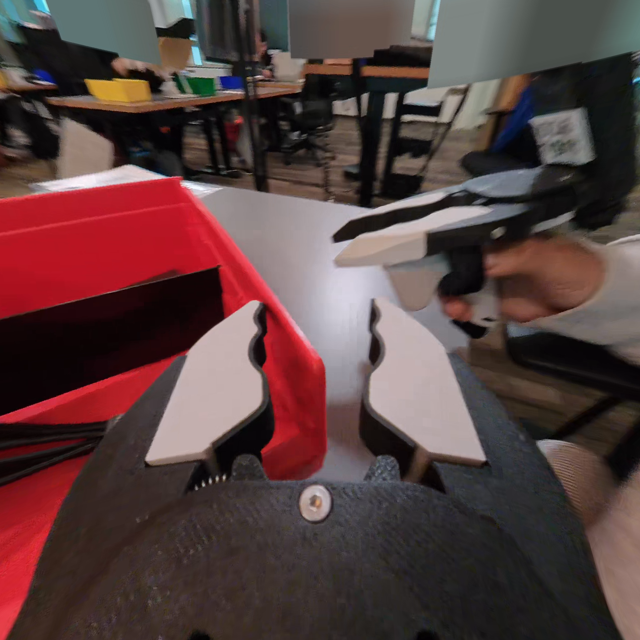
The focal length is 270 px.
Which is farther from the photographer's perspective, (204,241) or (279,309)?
(204,241)

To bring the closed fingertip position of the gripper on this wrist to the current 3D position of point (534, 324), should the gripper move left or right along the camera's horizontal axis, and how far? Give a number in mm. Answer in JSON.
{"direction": "right", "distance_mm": 167}

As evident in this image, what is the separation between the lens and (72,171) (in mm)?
2039

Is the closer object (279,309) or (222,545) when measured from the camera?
(222,545)

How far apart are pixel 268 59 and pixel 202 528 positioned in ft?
14.954

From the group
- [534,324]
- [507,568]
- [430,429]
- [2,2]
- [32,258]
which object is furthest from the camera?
[2,2]

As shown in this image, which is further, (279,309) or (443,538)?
(279,309)

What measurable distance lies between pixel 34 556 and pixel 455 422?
0.222 metres

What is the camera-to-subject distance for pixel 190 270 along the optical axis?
0.317 metres

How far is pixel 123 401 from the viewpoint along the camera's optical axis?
8.00 inches

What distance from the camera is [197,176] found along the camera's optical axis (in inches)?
111.51

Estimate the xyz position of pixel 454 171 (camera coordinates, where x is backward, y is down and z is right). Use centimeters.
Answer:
(-324.6, -179.9, 163.0)

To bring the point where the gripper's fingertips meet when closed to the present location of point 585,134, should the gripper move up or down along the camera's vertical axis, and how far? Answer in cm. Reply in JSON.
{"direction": "up", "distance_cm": 9.0}

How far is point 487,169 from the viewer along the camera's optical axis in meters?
1.692

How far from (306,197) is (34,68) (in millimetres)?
3643

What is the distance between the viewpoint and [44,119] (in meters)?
3.063

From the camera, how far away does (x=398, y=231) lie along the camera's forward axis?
0.528 feet

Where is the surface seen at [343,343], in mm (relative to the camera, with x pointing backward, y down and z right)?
(-257, 22, 22)

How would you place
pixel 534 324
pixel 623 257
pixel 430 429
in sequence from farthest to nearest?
pixel 534 324
pixel 623 257
pixel 430 429

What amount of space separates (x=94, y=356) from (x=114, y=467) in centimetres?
18.6

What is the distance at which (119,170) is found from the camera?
624 millimetres

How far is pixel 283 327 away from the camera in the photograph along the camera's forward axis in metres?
0.129

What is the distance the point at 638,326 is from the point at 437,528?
0.238 metres

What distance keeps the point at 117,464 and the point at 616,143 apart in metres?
0.255

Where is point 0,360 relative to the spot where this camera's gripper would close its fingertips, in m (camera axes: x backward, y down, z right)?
(-0.025, 0.035, -0.200)

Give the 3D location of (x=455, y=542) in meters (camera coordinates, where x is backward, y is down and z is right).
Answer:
(-0.045, 0.037, 0.023)

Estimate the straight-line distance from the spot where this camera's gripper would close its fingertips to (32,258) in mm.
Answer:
273
